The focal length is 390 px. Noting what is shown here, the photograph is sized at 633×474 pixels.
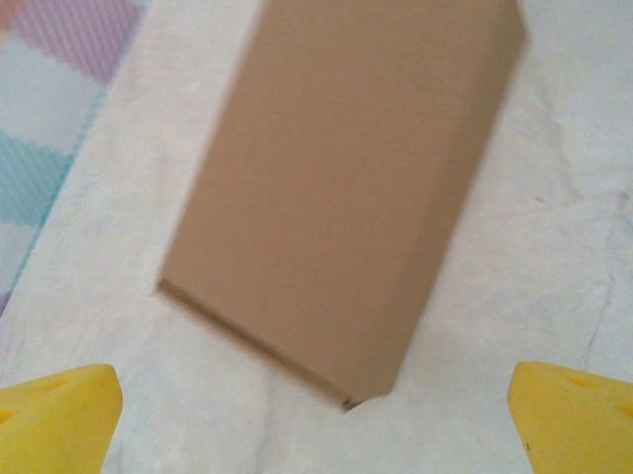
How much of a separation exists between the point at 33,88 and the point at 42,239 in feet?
0.493

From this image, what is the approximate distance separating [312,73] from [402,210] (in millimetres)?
85

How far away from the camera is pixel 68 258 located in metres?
0.371

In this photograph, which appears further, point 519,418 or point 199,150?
point 199,150

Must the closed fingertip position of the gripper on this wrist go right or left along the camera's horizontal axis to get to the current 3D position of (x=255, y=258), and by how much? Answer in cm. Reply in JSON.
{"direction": "left", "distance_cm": 2.9}

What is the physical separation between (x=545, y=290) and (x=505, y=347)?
0.031 m

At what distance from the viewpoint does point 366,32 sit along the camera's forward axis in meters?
0.183

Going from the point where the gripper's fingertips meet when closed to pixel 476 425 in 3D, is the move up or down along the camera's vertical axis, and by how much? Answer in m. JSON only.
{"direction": "down", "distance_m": 0.051}

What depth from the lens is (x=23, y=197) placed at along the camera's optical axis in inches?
15.95

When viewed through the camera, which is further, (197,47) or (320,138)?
(197,47)

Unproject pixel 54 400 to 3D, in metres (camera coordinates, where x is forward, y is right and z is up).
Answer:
(0.072, -0.048, -0.030)

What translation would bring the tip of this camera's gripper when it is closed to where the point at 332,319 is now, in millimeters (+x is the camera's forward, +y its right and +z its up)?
(81, 9, -1)

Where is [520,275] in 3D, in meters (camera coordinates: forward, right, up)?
(0.179, 0.097, -0.017)

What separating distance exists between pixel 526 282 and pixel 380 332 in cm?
7.3

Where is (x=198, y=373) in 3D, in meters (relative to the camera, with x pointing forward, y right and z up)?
(0.266, -0.077, -0.093)

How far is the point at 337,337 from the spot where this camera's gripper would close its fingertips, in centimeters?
8.0

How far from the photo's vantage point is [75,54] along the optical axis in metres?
0.381

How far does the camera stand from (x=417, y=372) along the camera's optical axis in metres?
0.194

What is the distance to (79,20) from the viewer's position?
14.56 inches

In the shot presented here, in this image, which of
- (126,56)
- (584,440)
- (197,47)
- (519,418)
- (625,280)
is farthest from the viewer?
(126,56)

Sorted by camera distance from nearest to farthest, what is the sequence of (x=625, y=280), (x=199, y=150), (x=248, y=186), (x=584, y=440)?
1. (x=584, y=440)
2. (x=625, y=280)
3. (x=248, y=186)
4. (x=199, y=150)

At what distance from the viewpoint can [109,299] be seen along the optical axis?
1.078 ft

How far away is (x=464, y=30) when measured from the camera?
0.165 meters

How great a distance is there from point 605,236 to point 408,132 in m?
0.096

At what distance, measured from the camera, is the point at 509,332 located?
0.177 meters

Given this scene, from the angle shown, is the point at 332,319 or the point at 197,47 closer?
the point at 332,319

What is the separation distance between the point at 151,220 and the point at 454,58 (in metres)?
0.253
